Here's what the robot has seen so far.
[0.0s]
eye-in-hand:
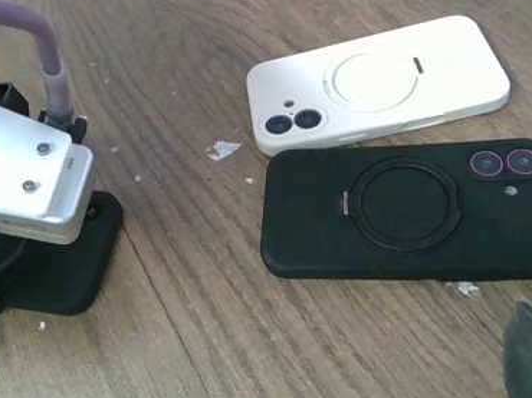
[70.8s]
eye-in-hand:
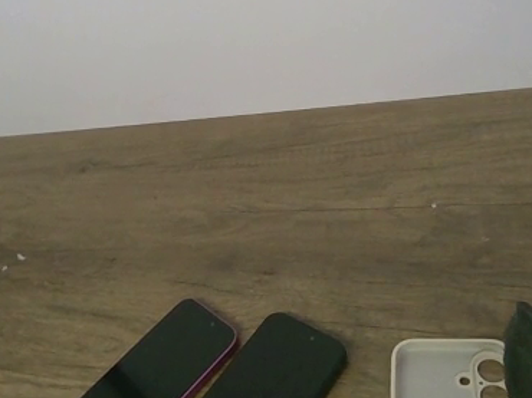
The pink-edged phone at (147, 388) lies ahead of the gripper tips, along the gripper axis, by 22.0 cm.
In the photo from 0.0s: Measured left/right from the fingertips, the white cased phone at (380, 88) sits 8.4 cm right.
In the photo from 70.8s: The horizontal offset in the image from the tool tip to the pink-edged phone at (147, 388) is 6.7 cm left.
